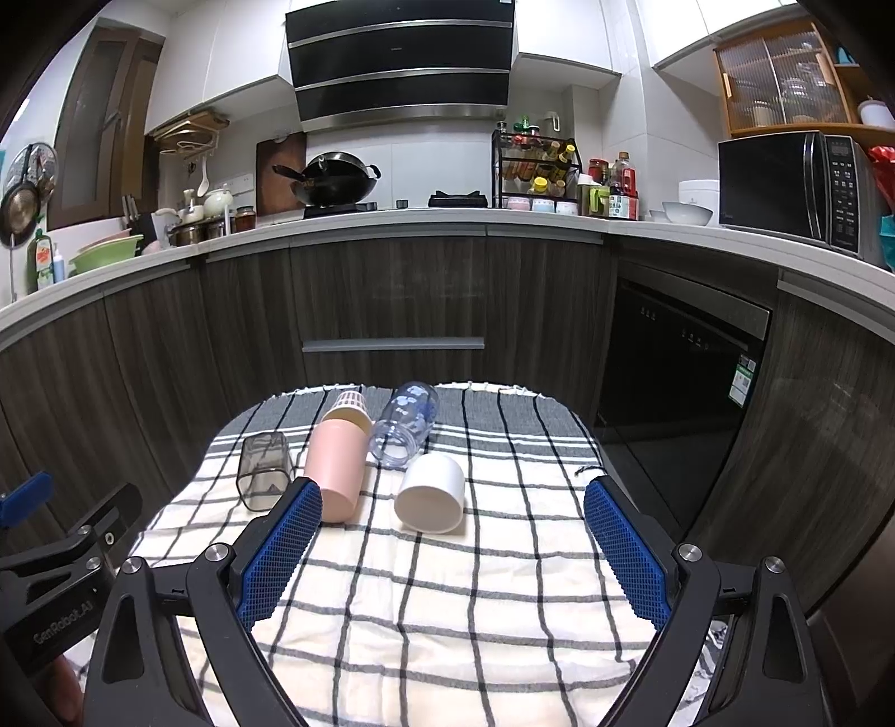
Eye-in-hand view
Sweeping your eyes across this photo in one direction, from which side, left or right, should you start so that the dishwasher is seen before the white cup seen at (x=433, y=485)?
right
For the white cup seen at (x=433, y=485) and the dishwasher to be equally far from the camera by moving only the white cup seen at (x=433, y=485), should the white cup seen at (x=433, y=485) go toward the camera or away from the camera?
away from the camera
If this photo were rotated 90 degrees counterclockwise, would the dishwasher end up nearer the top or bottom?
top
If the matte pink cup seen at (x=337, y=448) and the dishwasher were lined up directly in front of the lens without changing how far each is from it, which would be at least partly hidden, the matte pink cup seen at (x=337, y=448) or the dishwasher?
the dishwasher
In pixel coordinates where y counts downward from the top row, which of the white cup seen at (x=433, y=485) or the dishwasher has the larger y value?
the white cup
